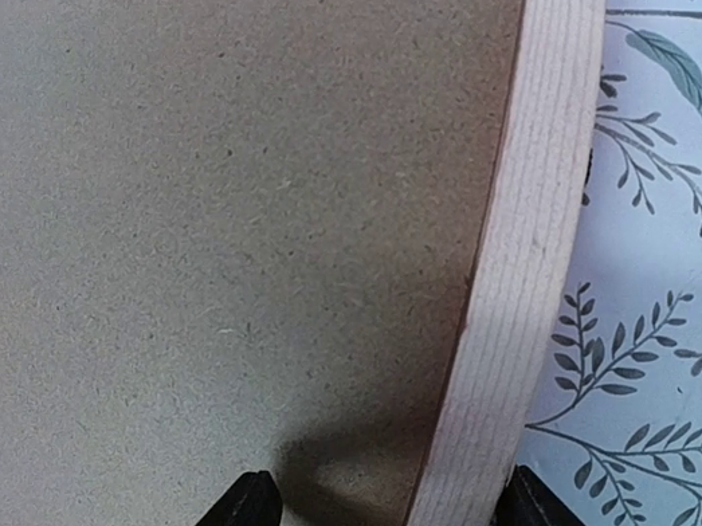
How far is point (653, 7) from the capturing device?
0.082 meters

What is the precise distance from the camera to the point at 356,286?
0.332 feet

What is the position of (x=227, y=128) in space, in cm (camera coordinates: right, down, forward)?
(-3.2, -3.4, 11.0)

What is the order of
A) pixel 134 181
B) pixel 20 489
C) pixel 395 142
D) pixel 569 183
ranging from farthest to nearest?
pixel 20 489
pixel 134 181
pixel 395 142
pixel 569 183

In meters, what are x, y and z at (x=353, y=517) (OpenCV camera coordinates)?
(0.000, 0.063, 0.101)

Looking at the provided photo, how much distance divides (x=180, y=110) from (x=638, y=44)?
0.119 m

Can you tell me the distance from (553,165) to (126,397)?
125mm

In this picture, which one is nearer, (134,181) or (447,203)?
(447,203)

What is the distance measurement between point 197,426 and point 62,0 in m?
0.173

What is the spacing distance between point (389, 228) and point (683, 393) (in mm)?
77

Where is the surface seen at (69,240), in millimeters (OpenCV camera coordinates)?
(-92, -7, 130)

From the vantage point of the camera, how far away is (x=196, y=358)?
0.366 feet

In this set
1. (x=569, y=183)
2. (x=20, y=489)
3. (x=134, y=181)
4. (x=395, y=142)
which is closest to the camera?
(x=569, y=183)

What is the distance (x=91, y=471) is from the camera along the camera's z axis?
0.124 meters

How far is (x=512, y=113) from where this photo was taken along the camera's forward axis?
0.082 metres

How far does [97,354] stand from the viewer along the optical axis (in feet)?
0.401

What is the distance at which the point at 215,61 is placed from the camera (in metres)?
0.114

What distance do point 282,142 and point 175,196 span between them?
0.033 metres

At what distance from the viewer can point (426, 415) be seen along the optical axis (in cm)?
9.6

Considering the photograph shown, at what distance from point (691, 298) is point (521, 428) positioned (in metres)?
0.048

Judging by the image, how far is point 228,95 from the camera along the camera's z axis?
0.364 feet

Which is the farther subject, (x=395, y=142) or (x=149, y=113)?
(x=149, y=113)

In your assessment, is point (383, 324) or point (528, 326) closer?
point (528, 326)
